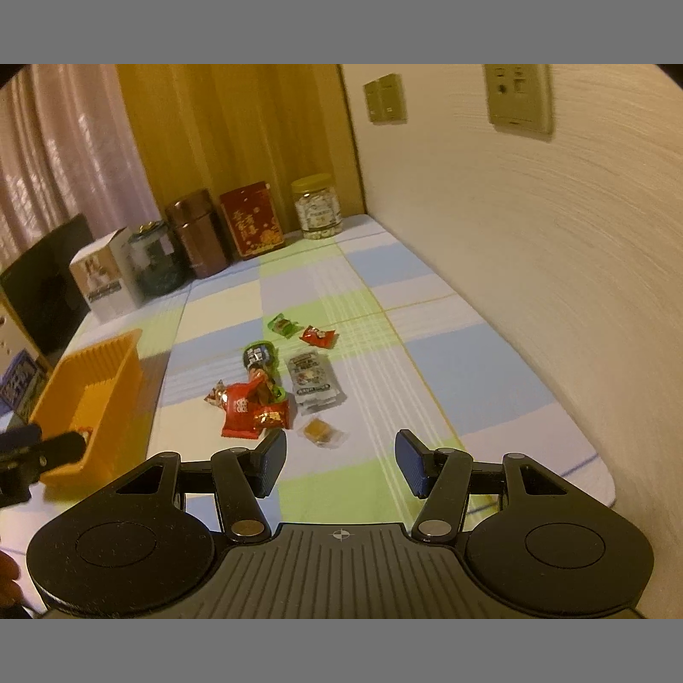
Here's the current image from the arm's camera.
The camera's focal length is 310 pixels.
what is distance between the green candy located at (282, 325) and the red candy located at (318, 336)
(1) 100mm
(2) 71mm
(2) 71mm
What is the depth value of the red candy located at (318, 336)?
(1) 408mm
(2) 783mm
(1) 408mm
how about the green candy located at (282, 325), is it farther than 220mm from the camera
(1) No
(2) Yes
(2) Yes
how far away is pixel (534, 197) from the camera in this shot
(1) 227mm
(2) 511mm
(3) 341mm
(1) 227mm
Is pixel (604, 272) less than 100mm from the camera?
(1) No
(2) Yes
(1) No
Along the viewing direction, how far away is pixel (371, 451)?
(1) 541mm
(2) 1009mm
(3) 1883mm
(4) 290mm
(4) 290mm
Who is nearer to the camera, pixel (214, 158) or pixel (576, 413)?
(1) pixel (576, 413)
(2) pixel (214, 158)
(1) pixel (576, 413)
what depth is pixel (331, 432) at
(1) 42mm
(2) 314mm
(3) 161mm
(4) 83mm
(2) 314mm
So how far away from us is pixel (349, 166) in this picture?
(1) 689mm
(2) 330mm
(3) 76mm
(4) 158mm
(1) 689mm
